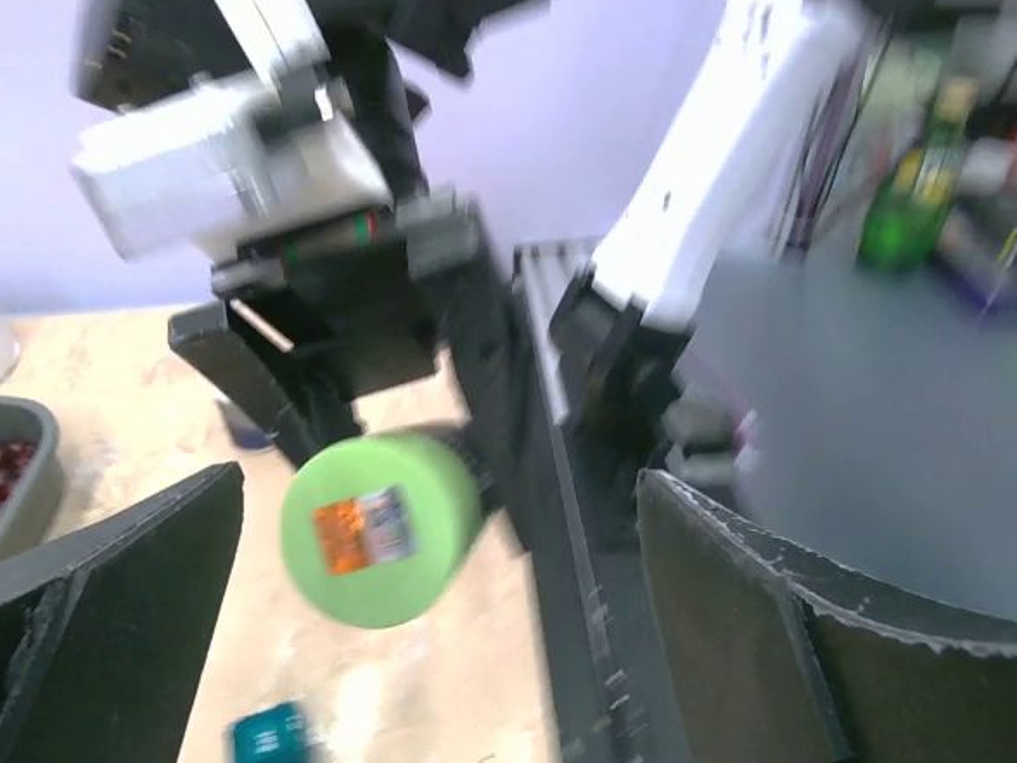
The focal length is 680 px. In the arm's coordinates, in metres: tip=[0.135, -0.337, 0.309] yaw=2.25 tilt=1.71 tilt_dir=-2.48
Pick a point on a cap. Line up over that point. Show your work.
Cap: pixel (381, 528)
Spot straight below the gripper: (451, 574)
Error right in the picture ≈ -0.017 m
Error up in the picture ≈ 0.010 m
Picture right, in the arm's axes = (cos(yaw), sin(yaw)) = (cos(2.25), sin(2.25)) = (-0.628, 0.778)
Picture up, in the arm's axes = (-sin(yaw), cos(yaw)) = (-0.778, -0.628)
Move = error right × picture right + error up × picture up = -0.017 × (-0.628, 0.778) + 0.010 × (-0.778, -0.628) = (0.003, -0.020) m
Goal = tip + move = (0.135, -0.337) + (0.003, -0.020) = (0.138, -0.357) m
Length of the move = √(0.003² + (-0.020)²) = 0.02022 m
Lined up before moving (within 0.02 m)? 0.02022 ≥ 0.02, so no
